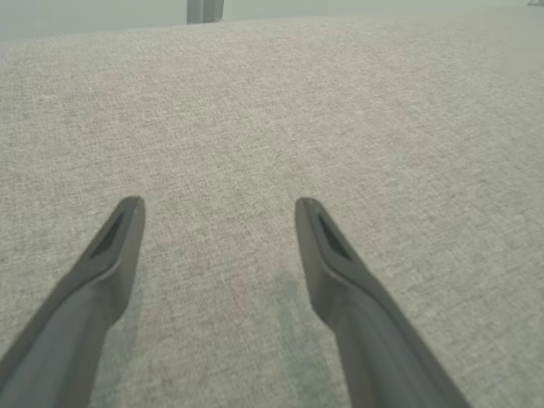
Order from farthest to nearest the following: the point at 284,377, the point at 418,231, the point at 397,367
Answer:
the point at 418,231, the point at 284,377, the point at 397,367

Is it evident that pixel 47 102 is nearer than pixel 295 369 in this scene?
No

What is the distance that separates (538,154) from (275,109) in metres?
0.125

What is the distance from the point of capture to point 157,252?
11.3 centimetres

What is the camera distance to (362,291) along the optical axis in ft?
0.270

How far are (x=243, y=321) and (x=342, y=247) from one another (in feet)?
0.114

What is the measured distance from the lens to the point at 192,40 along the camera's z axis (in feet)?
0.727

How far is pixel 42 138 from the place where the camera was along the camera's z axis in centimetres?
13.8

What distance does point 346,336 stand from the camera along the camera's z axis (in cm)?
8.1

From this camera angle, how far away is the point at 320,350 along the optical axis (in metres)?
0.105

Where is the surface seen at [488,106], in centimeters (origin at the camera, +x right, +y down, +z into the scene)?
(11.6, -5.3, 22.3)

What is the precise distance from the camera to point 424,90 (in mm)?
223

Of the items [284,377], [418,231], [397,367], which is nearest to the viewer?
[397,367]

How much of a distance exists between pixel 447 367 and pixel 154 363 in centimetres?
7.7

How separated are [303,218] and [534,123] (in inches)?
6.97

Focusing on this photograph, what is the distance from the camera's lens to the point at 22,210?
113 millimetres

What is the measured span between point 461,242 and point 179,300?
9.9 centimetres

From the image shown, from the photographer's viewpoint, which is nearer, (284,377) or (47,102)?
(284,377)

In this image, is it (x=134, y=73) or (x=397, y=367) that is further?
(x=134, y=73)

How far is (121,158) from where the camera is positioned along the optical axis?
0.456ft

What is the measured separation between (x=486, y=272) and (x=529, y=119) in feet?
0.415

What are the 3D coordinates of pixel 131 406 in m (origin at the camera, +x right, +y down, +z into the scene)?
(-0.032, 0.047, 0.085)

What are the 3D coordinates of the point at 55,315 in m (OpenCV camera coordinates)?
(-0.040, 0.021, 0.066)
